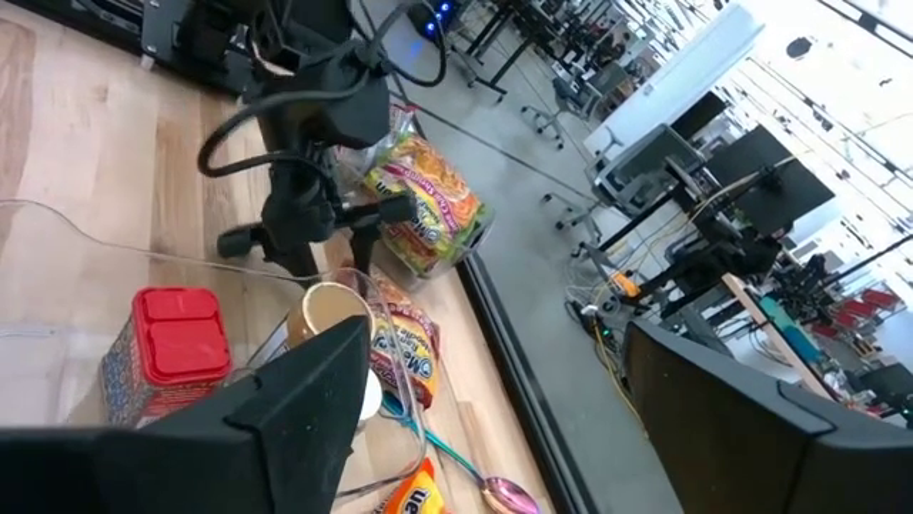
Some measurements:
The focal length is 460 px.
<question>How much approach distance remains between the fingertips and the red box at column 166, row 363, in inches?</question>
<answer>The fingertips would draw even with the red box at column 166, row 363 after a forward move of 5.0 in.</answer>
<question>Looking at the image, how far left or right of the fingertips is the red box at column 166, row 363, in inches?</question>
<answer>The TCP must translate sideways to align with the red box at column 166, row 363, by 6.9 in left.</answer>
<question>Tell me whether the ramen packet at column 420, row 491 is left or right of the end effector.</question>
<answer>The ramen packet at column 420, row 491 is positioned to the gripper's left.</answer>
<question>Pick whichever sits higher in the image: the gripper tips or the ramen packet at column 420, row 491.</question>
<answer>The gripper tips are higher in the image.</answer>
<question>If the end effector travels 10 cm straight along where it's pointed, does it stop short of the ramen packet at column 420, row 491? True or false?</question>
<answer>True</answer>
